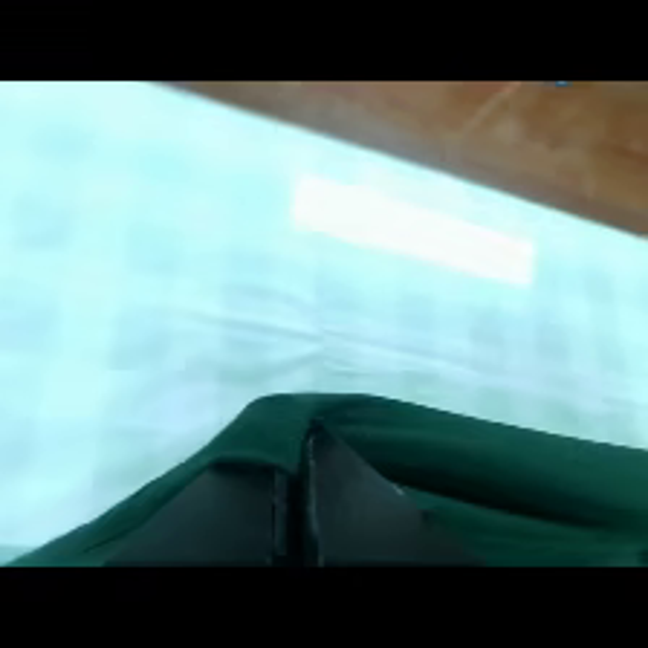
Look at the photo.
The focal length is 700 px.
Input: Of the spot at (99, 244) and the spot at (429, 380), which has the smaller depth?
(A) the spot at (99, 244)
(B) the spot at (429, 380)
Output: A
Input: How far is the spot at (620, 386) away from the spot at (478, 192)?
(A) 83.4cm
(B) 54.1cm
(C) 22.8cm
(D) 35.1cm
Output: C
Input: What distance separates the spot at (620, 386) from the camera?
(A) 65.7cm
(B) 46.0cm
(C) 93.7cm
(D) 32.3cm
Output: A
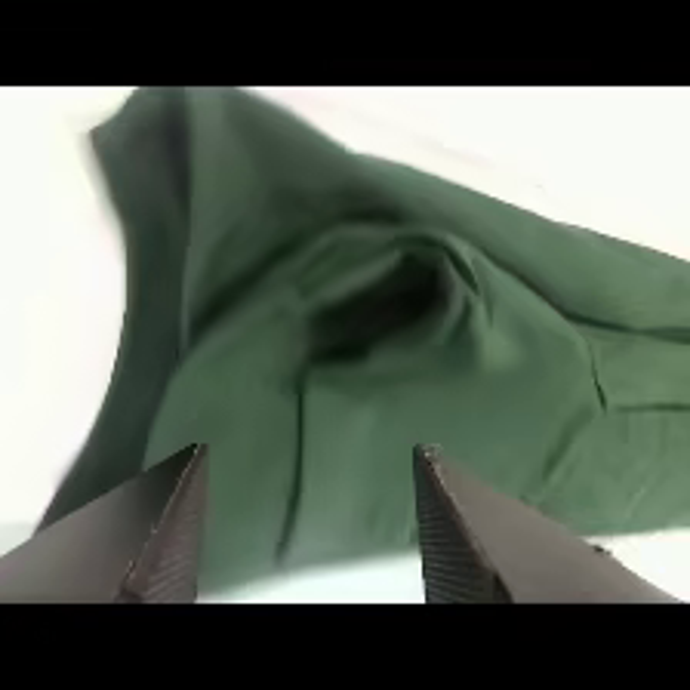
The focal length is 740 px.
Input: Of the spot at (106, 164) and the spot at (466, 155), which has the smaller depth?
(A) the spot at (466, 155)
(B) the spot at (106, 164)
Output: B
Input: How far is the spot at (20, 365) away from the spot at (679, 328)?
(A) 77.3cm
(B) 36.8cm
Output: B
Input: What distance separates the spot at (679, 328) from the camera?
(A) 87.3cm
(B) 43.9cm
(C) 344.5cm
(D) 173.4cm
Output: B
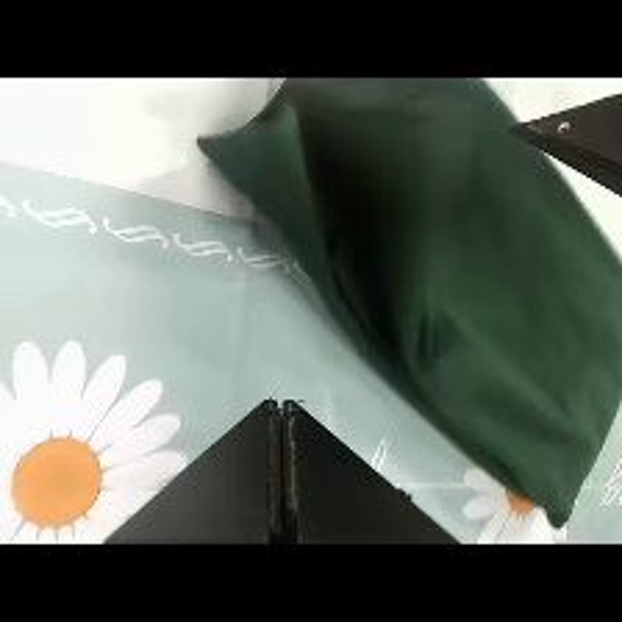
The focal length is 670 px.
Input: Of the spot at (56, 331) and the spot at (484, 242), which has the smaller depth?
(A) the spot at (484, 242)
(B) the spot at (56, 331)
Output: B
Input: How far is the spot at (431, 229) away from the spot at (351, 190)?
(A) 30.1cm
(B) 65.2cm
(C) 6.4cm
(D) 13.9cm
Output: C
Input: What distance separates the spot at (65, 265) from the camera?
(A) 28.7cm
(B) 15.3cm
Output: A
